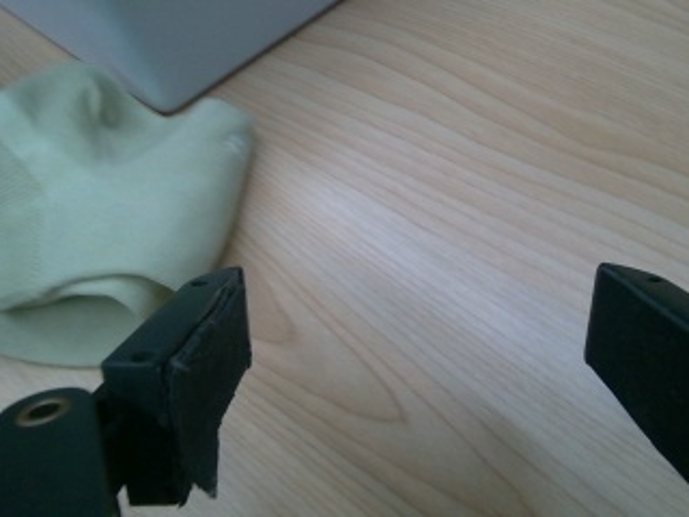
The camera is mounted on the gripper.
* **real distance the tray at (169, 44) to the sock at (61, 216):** 74 mm.
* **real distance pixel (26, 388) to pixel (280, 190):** 96 mm.
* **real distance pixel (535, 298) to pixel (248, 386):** 89 mm.
